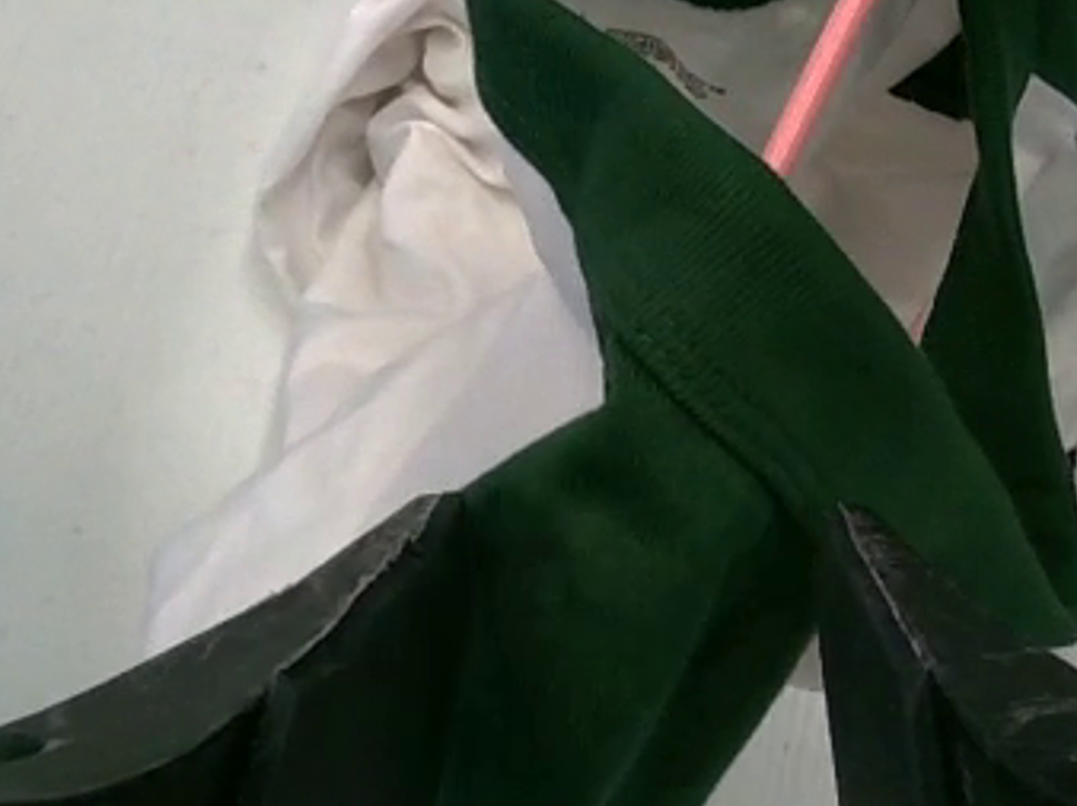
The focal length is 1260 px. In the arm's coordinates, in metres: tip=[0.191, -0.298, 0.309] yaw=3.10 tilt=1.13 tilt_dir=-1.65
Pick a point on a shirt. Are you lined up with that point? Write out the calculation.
Shirt: at (740, 291)
Where the gripper would land, going straight down: (638, 531)
Gap right in the picture: about 0.011 m
Gap up in the picture: about 0.025 m
Picture right, in the arm's axes = (cos(yaw), sin(yaw)) = (cos(3.10), sin(3.10)) = (-0.999, 0.042)
Picture up, in the arm's axes = (-sin(yaw), cos(yaw)) = (-0.042, -0.999)
Move = gap right * picture right + gap up * picture up = 0.011 * (-0.999, 0.042) + 0.025 * (-0.042, -0.999) = (-0.012, -0.025) m
New position = tip + move = (0.191, -0.298) + (-0.012, -0.025) = (0.179, -0.323) m
Distance to move = sqrt((-0.012)^2 + (-0.025)^2) = 0.028 m
Lined up (within 0.02 m)? 0.028 >= 0.02, so no
